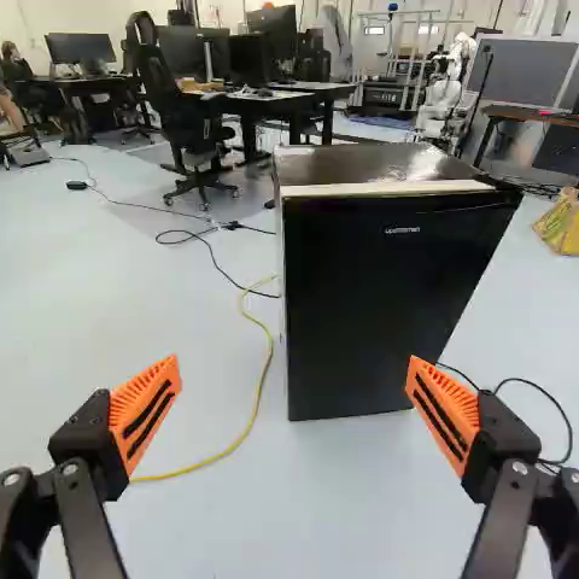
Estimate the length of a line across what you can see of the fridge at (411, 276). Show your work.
Real size ≈ 46.6 cm
Edge pixels: (281, 284), (482, 273)
Apparent size = √((482 - 281)² + (284 - 273)²) = 201 px
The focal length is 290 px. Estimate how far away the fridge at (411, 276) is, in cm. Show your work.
Distance = focal length · real size / apparent size = 290 · 46.6 / 201 = 67.2 cm
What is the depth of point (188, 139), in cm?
202.4
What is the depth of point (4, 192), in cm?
281.6
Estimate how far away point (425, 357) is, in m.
0.86
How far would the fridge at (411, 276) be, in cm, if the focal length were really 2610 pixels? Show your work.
Distance = focal length · real size / apparent size = 2610 · 46.6 / 201 = 605.1 cm
